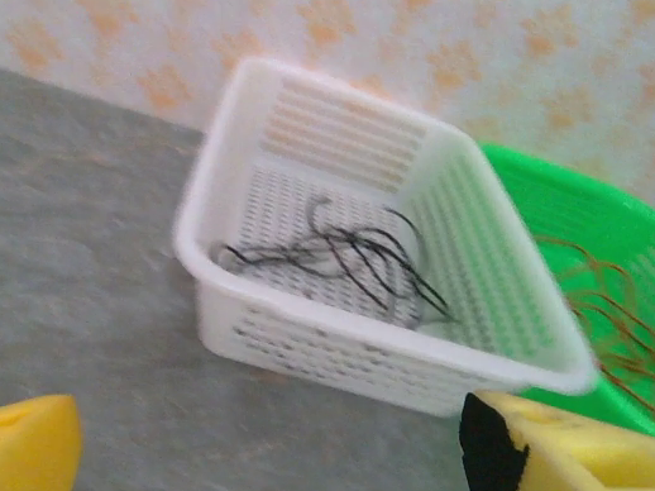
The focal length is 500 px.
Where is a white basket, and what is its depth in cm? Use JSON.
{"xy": [297, 136], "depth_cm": 54.5}
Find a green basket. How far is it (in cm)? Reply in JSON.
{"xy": [562, 203], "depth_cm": 58.8}
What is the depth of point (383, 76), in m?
0.530
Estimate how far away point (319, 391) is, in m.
0.350
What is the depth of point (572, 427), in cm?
7.4
